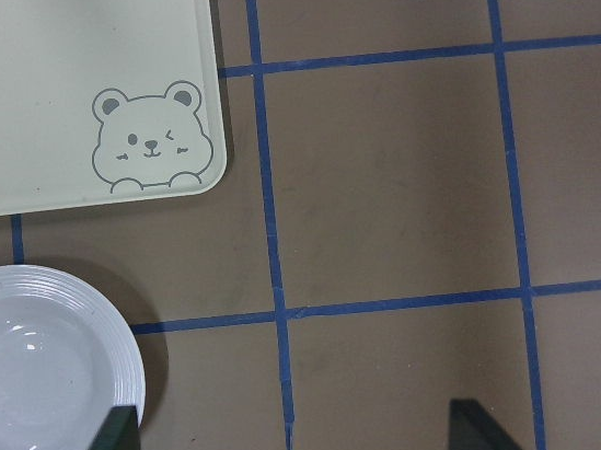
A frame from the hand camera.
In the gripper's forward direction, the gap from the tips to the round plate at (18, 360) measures 0.310 metres.
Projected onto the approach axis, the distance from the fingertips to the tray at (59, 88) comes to 0.348 metres.
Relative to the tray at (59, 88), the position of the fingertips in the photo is lower.
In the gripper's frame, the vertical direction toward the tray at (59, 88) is up.
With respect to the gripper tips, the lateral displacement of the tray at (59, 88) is 0.199 metres to the left.
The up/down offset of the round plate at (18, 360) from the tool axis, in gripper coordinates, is 0.101 metres down.
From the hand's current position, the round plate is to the left.
